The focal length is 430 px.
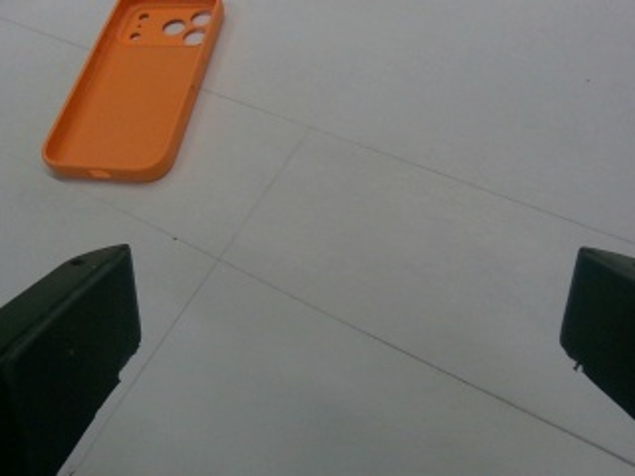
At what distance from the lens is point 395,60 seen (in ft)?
0.868

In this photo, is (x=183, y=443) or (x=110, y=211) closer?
(x=183, y=443)

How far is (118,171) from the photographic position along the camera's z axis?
9.04 inches

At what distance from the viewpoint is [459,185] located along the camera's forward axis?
219 mm

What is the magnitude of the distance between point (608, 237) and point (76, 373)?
218 mm

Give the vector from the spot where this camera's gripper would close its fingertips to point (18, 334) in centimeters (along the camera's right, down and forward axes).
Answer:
(-4.8, 0.7, -5.4)

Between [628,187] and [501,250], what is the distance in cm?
7.4

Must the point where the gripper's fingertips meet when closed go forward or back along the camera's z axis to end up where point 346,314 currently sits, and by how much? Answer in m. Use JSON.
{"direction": "forward", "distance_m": 0.080}

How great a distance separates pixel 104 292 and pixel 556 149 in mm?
227

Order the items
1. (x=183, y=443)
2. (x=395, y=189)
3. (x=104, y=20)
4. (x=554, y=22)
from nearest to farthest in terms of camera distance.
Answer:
(x=183, y=443) < (x=395, y=189) < (x=554, y=22) < (x=104, y=20)

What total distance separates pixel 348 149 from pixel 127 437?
0.172 meters

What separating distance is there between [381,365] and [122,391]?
0.112m

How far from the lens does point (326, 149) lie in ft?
0.775

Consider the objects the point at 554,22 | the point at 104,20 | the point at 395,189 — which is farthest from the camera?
the point at 104,20

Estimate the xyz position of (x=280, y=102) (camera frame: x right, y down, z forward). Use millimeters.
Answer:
(-22, -81, 255)

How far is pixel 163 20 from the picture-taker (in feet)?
0.977

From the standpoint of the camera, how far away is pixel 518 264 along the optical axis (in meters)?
0.197

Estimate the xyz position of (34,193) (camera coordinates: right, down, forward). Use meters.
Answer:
(-0.158, -0.025, 0.237)

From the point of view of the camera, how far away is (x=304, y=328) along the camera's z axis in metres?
0.190

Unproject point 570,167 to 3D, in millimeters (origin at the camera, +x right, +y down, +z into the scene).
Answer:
(128, -36, 219)

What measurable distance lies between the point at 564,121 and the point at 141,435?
257mm

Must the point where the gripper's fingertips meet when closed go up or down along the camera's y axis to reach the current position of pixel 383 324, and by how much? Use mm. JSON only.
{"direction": "down", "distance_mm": 31}

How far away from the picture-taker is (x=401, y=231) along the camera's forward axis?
20.9 centimetres

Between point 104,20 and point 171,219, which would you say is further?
point 104,20

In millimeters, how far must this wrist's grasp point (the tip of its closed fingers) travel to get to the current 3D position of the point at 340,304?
85

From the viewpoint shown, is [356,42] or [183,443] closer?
[183,443]

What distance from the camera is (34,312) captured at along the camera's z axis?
63 millimetres
